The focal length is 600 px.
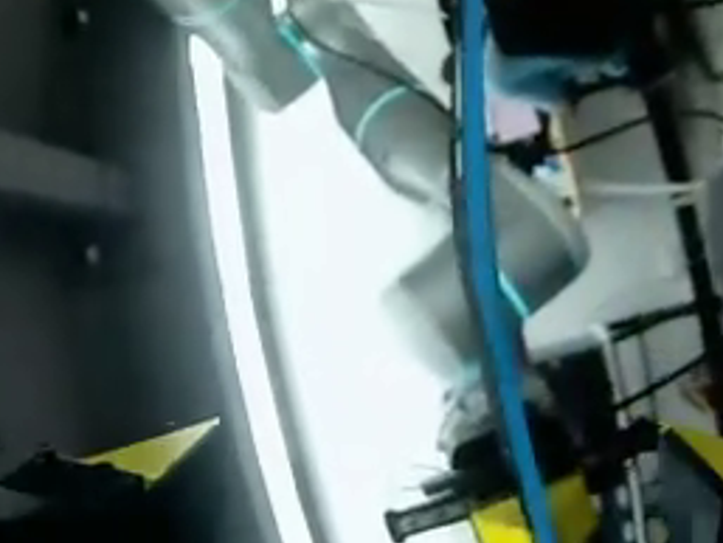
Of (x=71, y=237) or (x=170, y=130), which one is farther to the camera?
(x=170, y=130)

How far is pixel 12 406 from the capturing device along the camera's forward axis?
2.343 m

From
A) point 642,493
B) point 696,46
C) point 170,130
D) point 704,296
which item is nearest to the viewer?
point 696,46

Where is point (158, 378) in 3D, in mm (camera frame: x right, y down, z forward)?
(-1183, 629, 3286)

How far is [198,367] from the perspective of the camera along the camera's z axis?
326.6cm

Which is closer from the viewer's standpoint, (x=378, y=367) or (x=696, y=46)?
(x=696, y=46)

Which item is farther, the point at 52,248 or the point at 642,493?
the point at 52,248

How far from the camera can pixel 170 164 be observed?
10.809 ft

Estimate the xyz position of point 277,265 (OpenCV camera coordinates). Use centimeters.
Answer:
(-48.9, -2.8, 342.3)

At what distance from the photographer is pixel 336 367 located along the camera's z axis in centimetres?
332.2

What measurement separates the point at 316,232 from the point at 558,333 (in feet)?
4.708

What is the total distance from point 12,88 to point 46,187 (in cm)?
74.3

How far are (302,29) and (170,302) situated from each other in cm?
290.8

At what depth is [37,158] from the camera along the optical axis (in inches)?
93.14

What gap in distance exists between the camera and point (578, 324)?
2.952m

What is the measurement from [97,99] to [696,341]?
3.775m

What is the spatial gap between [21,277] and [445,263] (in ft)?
9.056

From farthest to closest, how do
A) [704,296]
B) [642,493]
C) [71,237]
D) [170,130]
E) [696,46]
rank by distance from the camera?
[170,130]
[71,237]
[704,296]
[642,493]
[696,46]

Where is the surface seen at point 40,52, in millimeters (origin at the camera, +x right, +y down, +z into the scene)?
(-1880, -1179, 2882)

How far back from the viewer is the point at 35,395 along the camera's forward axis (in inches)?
99.32

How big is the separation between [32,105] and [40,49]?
14.92 inches

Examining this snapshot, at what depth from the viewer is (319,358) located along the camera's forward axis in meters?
3.351

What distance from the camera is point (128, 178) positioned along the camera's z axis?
3.086 meters
